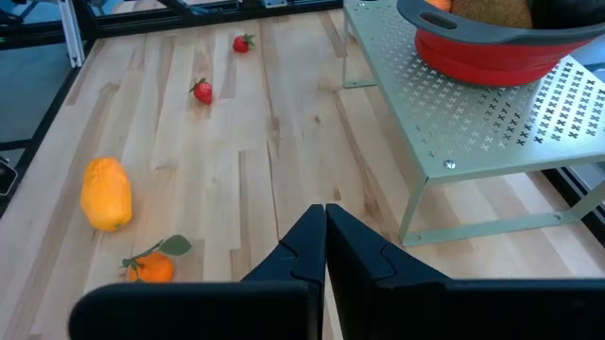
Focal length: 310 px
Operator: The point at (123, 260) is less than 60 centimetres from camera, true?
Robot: yes
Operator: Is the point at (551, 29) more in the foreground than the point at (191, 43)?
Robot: yes
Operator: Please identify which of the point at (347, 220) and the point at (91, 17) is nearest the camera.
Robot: point at (347, 220)
